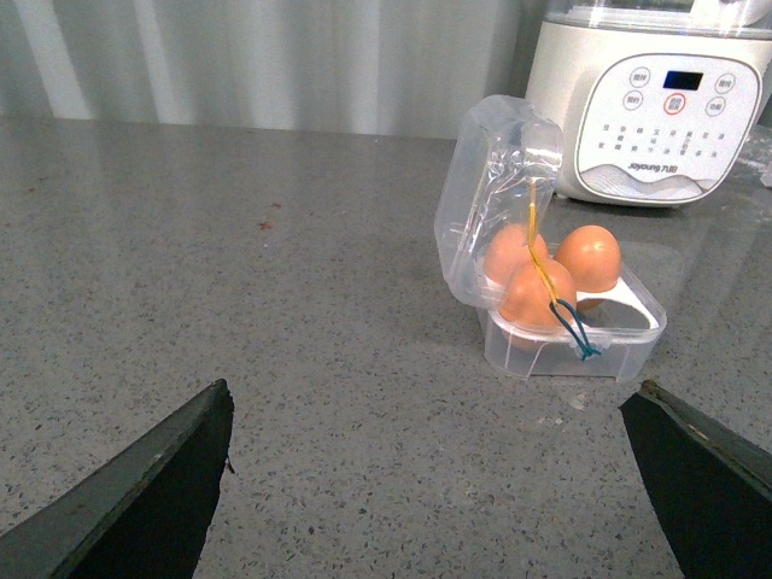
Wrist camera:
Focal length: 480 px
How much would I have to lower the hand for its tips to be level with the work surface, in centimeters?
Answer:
The drop is 10.6 centimeters.
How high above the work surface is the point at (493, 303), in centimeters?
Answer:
It's 4.3 centimeters up.
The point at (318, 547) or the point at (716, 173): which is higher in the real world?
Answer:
It's the point at (716, 173).
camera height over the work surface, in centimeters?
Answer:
It's 17.6 centimeters up.
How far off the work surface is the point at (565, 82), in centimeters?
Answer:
Its height is 12.0 centimeters.
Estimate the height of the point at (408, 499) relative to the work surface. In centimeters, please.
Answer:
It's 0.0 centimeters up.
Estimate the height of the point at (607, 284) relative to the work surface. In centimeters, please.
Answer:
It's 3.7 centimeters up.
